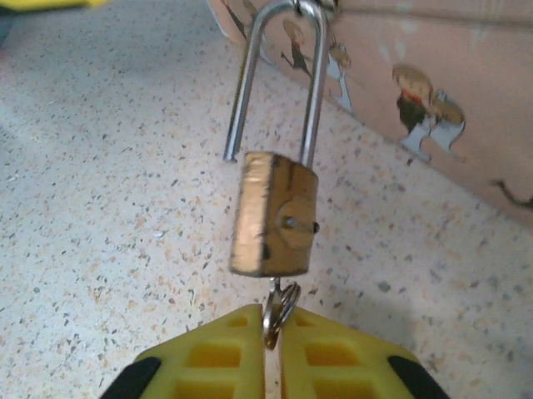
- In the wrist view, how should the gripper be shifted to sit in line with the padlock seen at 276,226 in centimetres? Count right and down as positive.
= 0.1, -3.7
